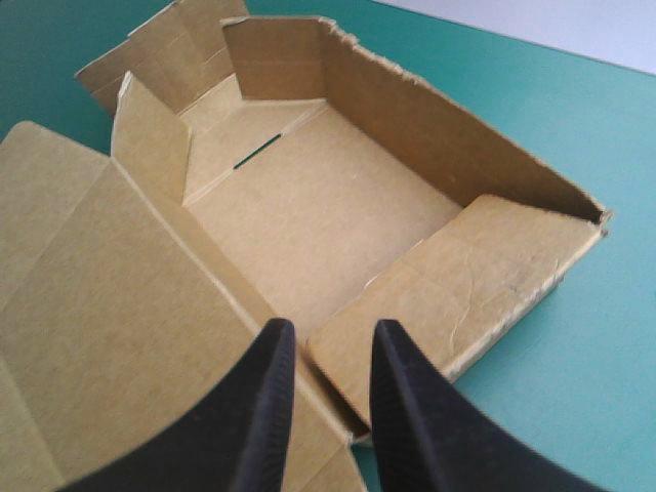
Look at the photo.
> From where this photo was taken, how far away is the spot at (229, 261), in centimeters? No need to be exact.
43 centimeters.
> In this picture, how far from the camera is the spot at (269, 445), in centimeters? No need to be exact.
8 centimeters.
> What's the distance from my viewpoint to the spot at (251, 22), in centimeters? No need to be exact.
46 centimeters.
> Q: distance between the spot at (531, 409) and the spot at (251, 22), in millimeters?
387 millimeters.
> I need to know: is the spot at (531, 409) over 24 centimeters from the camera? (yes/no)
Yes.
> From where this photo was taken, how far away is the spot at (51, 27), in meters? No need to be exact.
0.66 meters.
